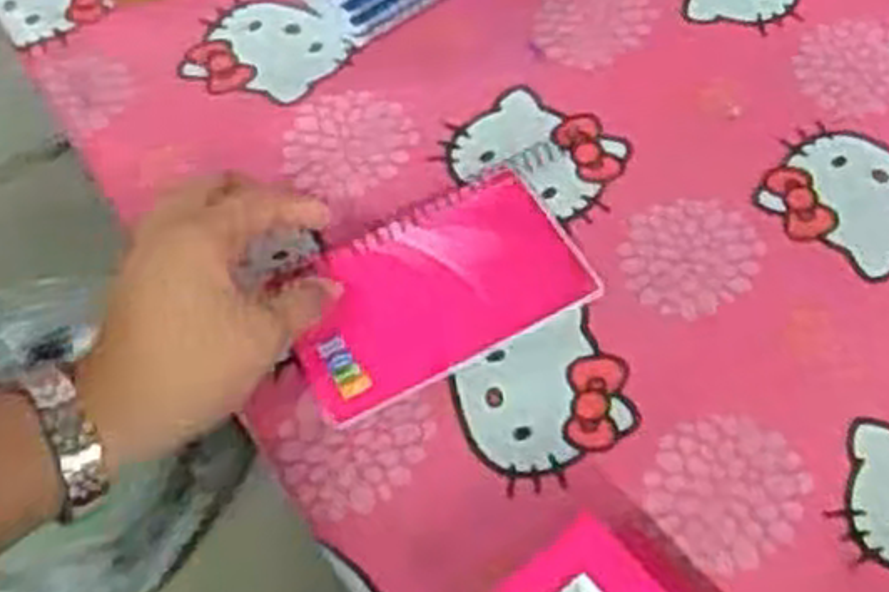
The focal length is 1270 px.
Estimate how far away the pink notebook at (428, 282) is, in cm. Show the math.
Opposite edges: (297, 361), (563, 232)
True span ~ 13.3 cm
Span in the image = sqrt((563 - 297)**2 + (361 - 232)**2) = 296 px
Depth = focal length * true span / span in the image = 1270 * 13.3 / 296 = 57.1 cm
